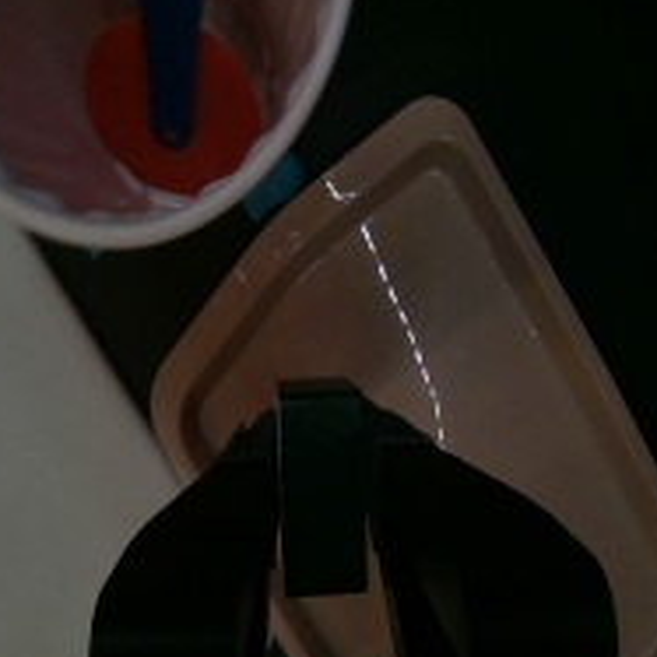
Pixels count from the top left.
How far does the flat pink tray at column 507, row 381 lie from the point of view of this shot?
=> I'd estimate 8.9 in.
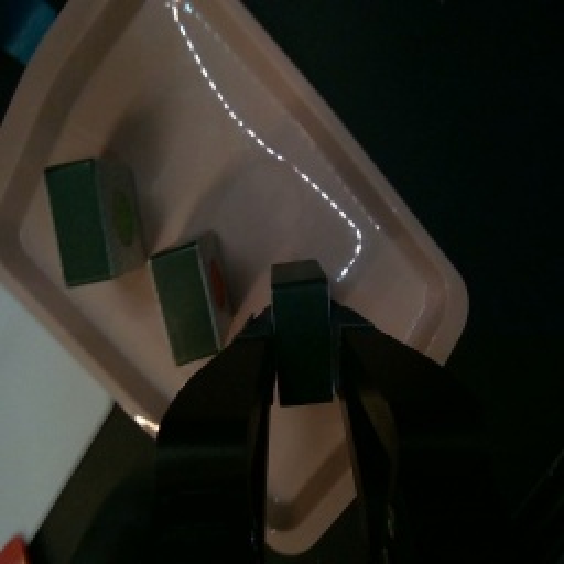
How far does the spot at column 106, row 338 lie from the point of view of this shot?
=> I'd estimate 7.0 in.
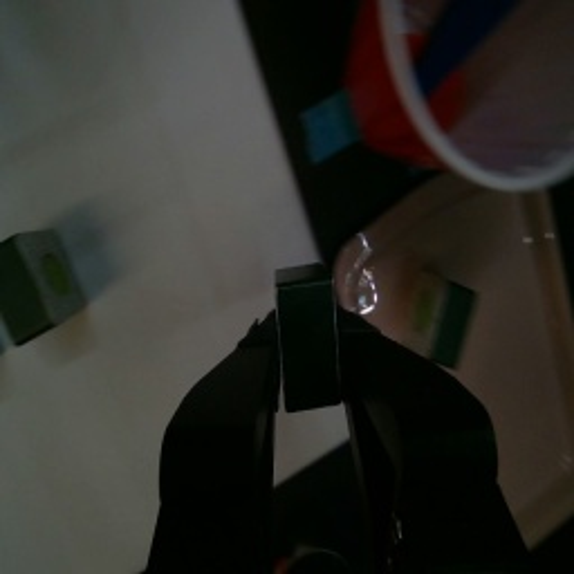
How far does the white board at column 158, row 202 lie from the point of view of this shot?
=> I'd estimate 7.8 in.
